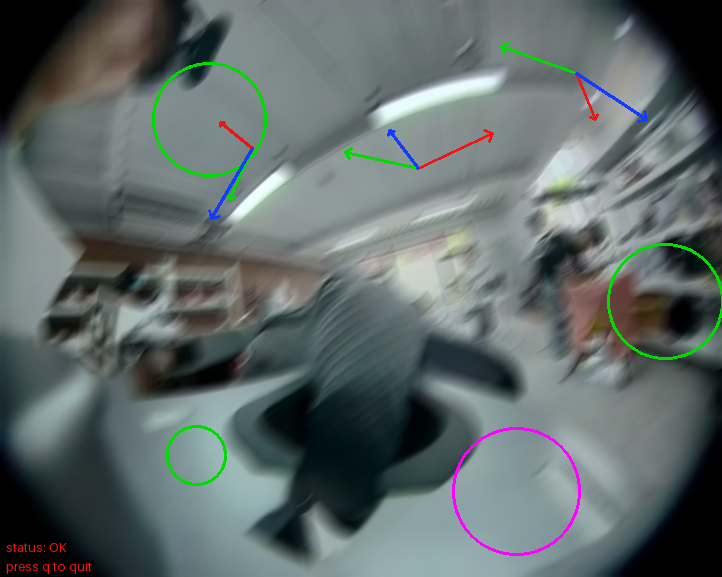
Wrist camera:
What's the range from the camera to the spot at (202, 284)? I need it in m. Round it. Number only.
2.3
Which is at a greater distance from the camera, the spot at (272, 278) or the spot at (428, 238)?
spot at (428, 238)
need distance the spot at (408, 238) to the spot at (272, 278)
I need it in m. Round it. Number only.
4.0
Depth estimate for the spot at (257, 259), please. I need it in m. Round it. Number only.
3.5
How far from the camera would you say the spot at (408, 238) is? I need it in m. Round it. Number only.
5.0
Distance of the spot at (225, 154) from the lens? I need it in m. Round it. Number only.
1.3
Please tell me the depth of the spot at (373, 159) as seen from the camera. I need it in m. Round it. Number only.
2.0
